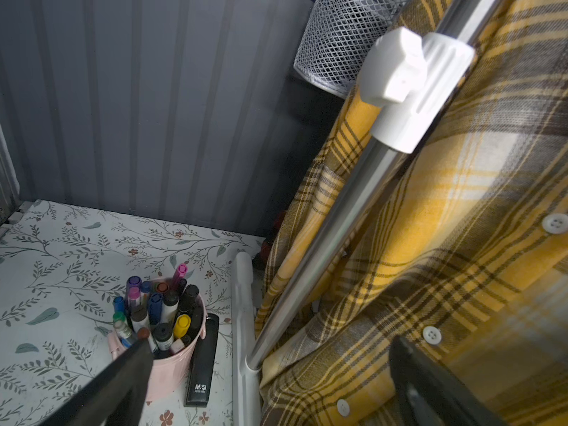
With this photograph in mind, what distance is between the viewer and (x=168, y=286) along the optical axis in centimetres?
25.5

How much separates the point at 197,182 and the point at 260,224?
0.176 m

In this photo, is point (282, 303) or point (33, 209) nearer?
point (282, 303)

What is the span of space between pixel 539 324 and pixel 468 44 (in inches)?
6.31

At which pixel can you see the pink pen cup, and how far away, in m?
[171,371], 0.259 m

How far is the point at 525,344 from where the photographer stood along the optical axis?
0.526 feet

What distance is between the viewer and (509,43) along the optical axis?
0.491ft

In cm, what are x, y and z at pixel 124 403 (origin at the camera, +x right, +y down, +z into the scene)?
(-5.4, 6.0, 7.6)

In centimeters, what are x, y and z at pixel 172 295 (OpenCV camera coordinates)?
(-11.7, 8.1, 24.3)

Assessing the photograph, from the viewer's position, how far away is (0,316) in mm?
284

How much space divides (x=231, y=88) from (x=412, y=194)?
0.320 meters

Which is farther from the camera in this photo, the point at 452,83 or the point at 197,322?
the point at 197,322

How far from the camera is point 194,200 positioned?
493 mm

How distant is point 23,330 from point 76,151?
0.865 ft

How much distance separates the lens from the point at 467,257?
0.186 meters

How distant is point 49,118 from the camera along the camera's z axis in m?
0.351

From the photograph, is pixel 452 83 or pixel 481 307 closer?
pixel 452 83

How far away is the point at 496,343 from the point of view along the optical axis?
0.170m
